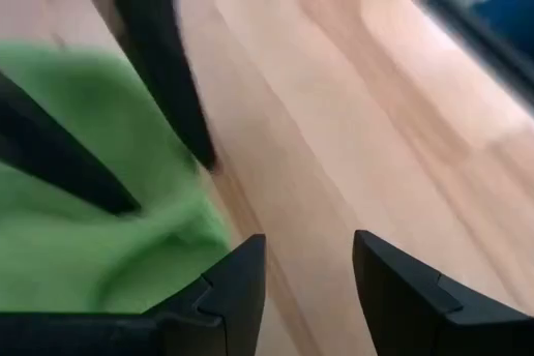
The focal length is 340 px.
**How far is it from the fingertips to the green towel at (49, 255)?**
Close to 0.094 m.

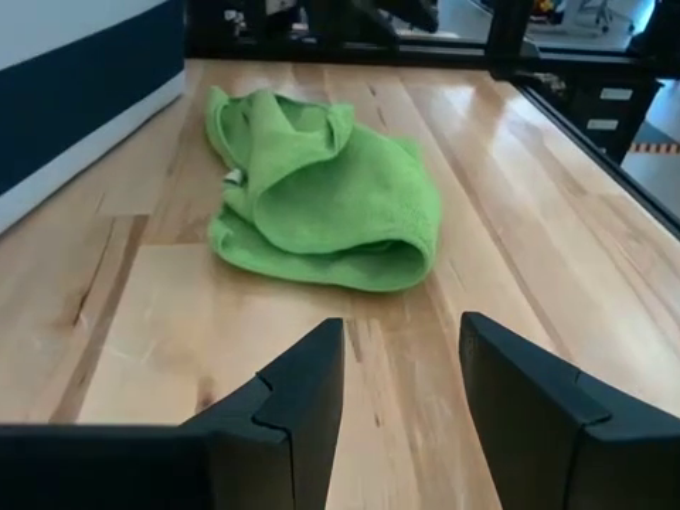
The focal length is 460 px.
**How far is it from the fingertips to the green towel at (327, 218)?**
Close to 0.163 m.

